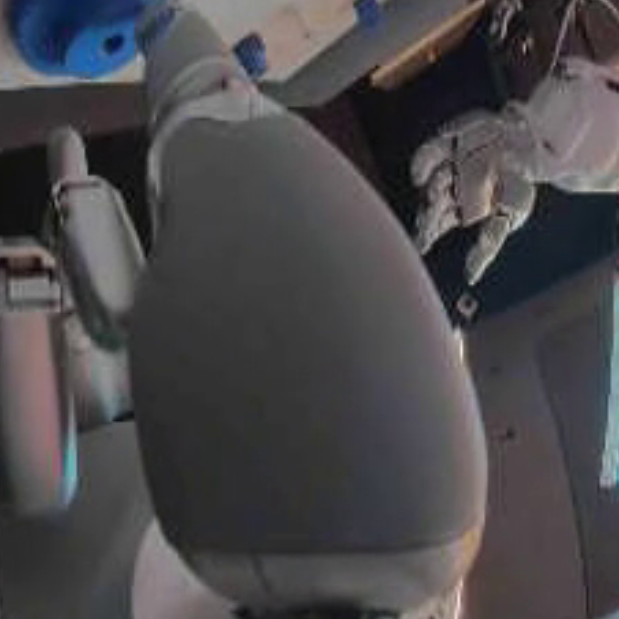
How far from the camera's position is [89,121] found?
20.0 cm

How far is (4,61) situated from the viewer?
9.0cm

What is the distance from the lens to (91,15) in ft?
0.259

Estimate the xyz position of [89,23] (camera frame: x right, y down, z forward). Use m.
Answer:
(-0.061, -0.067, 0.080)

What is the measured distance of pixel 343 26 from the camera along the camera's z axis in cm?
31.5

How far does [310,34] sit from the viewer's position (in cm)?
28.7

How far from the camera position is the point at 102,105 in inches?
7.74

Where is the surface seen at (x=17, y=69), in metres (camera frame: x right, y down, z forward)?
(-0.111, -0.074, 0.099)

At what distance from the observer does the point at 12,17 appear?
0.072 meters

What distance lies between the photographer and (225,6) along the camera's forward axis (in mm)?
163

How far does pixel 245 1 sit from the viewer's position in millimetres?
170
